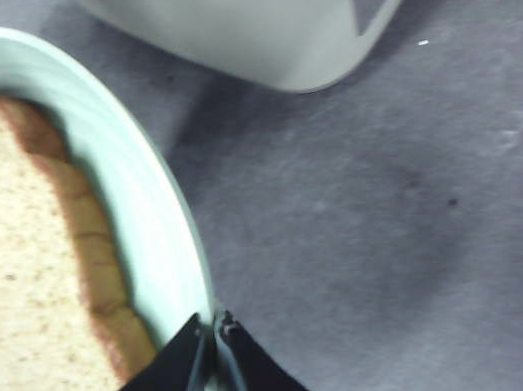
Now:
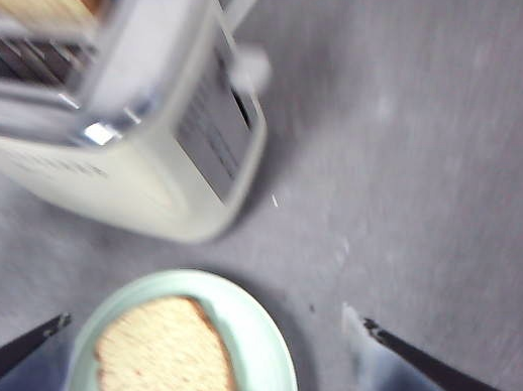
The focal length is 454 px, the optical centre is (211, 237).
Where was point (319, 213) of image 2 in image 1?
[490, 67]
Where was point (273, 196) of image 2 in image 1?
[422, 37]
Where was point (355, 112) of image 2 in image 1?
out of view
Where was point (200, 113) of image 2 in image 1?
out of view
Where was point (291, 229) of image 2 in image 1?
[442, 87]
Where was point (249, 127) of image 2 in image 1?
out of view
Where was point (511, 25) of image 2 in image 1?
out of view
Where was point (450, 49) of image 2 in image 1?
out of view
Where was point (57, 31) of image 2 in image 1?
out of view
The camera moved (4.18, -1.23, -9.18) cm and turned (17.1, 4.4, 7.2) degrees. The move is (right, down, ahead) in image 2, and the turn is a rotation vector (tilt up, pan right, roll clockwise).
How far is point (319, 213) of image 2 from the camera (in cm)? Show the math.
Match in image 1: (490, 67)
Lens distortion: small
Without the rotation = (490, 67) rotated by (-17.1, -4.4, -7.2) degrees = (414, 186)
Disparity in x = 414 - 319 = 95 px
Pixels from centre = 414 - 211 = 203 px
Depth = (focal length * move right - pixels from centre * move ahead) / disparity = (454 * 4.18 - 203 * (-9.18)) / 95 = (1897.72 - (-1863.54)) / 95 = 3761.26 / 95 = 39.6 cm
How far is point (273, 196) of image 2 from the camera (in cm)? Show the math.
Match in image 1: (422, 37)
Lens distortion: small
Without the rotation = (422, 37) rotated by (-17.1, -4.4, -7.2) degrees = (350, 168)
Disparity in x = 350 - 273 = 77 px
Pixels from centre = 350 - 211 = 139 px
Depth = (focal length * move right - pixels from centre * move ahead) / disparity = (454 * 4.18 - 139 * (-9.18)) / 77 = (1897.72 - (-1276.02)) / 77 = 3173.74 / 77 = 41.2 cm
